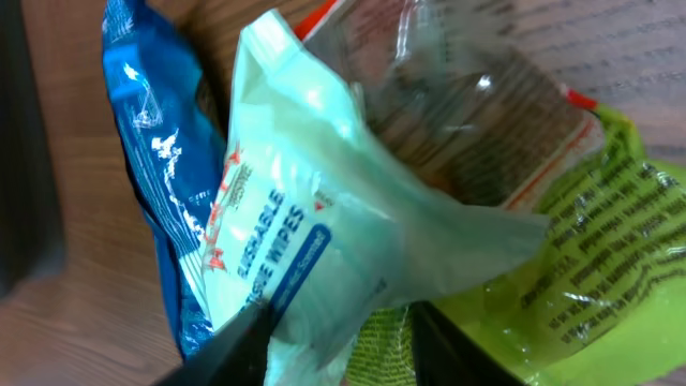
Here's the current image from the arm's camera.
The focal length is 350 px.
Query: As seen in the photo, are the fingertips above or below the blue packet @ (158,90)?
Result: below
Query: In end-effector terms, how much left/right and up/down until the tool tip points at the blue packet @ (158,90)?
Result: left by 3.0 inches and up by 1.9 inches
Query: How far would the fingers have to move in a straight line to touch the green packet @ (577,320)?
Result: 2.6 inches
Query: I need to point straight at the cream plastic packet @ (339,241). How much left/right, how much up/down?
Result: right by 0.0 inches and up by 1.1 inches
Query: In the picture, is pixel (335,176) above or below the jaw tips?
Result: above
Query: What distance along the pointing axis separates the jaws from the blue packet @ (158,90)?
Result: 3.0 inches
